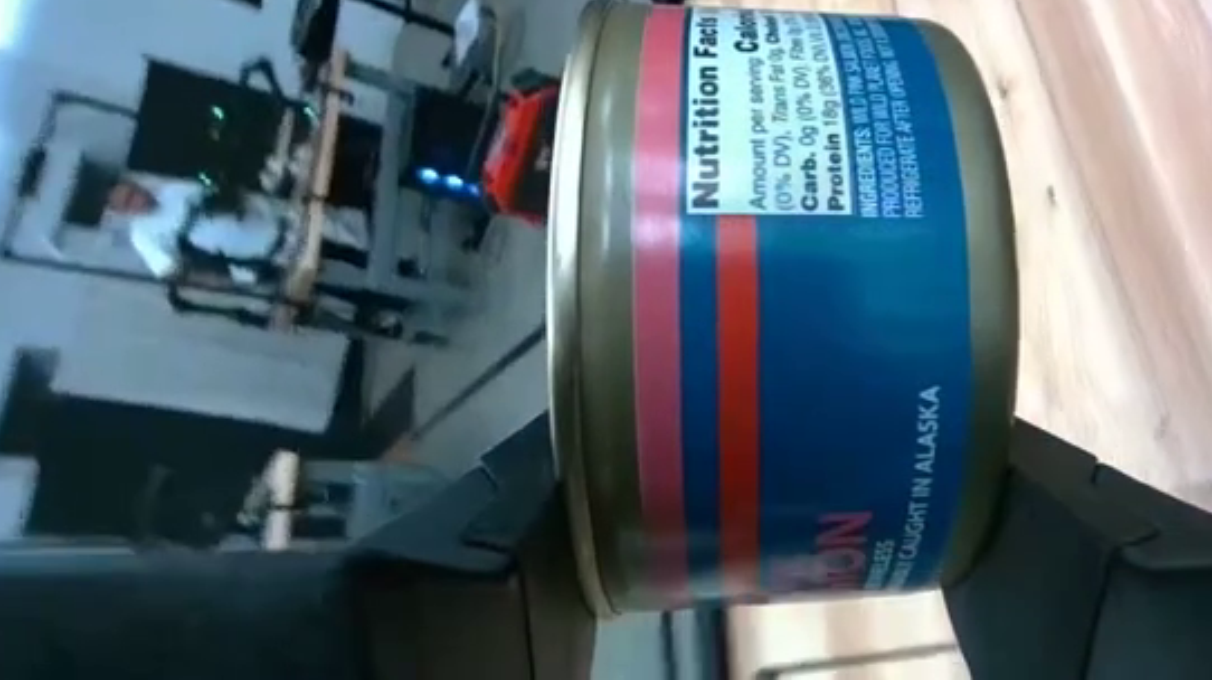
Input: Quick one: is the blue-and-red tin under 4 in wide?
Output: yes
Input: Depth reading at the blue-and-red tin?
Output: ~2.6 in
Input: Give me the longest visible dimension of the blue-and-red tin.
Output: ~2.6 in
